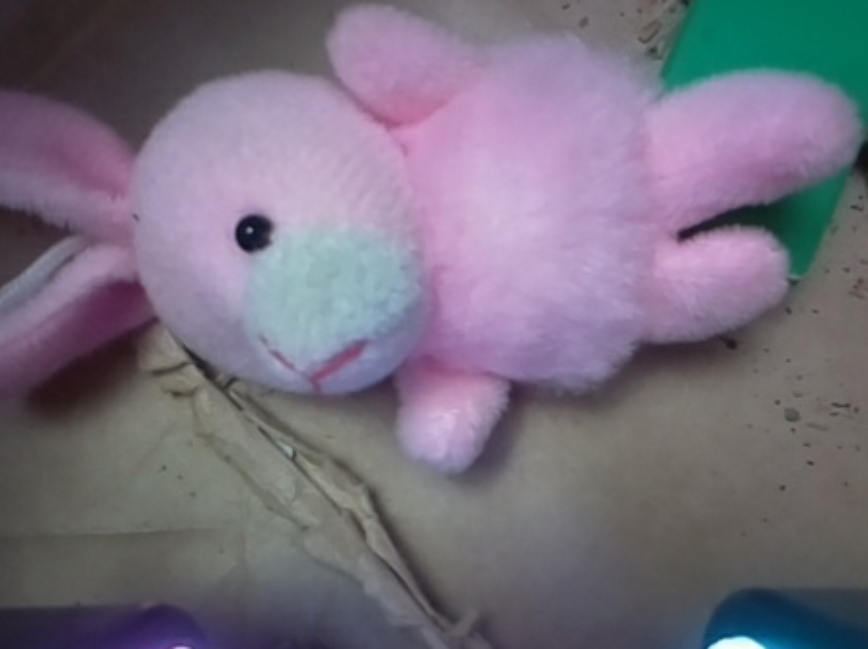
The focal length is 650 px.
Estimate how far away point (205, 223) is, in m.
0.069
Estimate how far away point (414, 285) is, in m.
0.070
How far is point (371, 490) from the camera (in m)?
0.102
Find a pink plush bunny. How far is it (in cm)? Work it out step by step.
Pixel: (463, 221)
Endpoints: (324, 393), (381, 9)
Span in pixels = √((381 - 324)² + (393 - 9)²) = 388 px
True span ≈ 4.4 cm
Distance from the camera = focal length × true span / span in pixels = 650 × 4.4 / 388 = 7.4 cm
